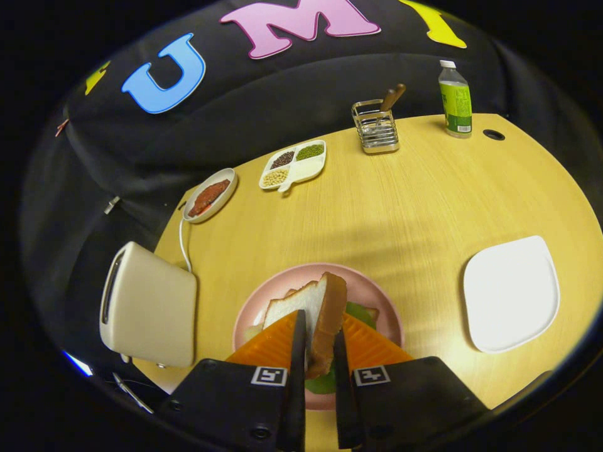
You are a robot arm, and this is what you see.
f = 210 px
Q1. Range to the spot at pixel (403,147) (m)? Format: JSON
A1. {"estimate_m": 0.356}

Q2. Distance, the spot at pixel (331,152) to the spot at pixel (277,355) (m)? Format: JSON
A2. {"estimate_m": 0.457}

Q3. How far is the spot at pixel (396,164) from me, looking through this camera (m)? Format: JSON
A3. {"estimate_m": 0.334}

